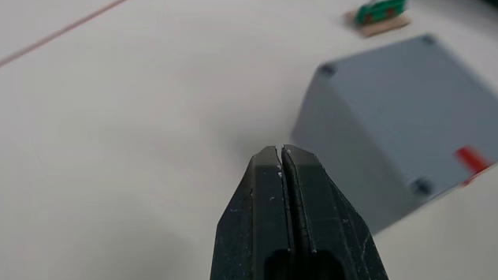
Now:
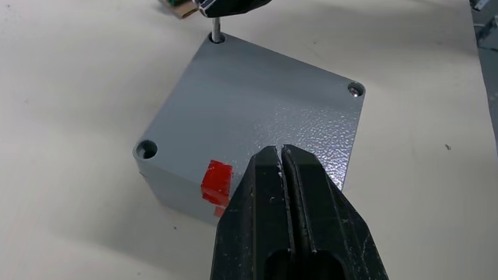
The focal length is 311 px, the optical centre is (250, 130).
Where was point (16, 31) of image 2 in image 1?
[231, 9]
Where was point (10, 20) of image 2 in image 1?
[228, 1]
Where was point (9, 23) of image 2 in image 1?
[226, 2]
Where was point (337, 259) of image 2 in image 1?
on the gripper
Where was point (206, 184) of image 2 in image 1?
moved
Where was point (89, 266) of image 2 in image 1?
hidden
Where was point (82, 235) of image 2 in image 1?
hidden
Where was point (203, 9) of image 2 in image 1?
moved
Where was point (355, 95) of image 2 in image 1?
moved
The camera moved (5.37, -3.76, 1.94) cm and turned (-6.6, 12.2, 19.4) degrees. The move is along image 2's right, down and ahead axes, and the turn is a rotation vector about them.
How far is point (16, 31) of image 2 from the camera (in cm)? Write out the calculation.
Same point in image 1: (231, 9)
Lens distortion: small
Corrected for the turn = (231, 9) rotated by (6.6, -12.2, -19.4) degrees = (110, -15)
Parallax in x = 110 - 16 = 94 px
Pixels from centre = 110 - 250 = -140 px
Depth = (focal length * move right - pixels from centre * move ahead) / parallax = (311 * 5.37 - (-140) * 1.94) / 94 = (1670.07 - (-271.6)) / 94 = 1941.67 / 94 = 20.7 cm
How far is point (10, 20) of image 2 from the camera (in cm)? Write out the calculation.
Same point in image 1: (228, 1)
Lens distortion: small
Corrected for the turn = (228, 1) rotated by (6.6, -12.2, -19.4) degrees = (103, -23)
Parallax in x = 103 - 10 = 93 px
Pixels from centre = 103 - 250 = -147 px
Depth = (focal length * move right - pixels from centre * move ahead) / parallax = (311 * 5.37 - (-147) * 1.94) / 93 = (1670.07 - (-285.18)) / 93 = 1955.25 / 93 = 21.0 cm
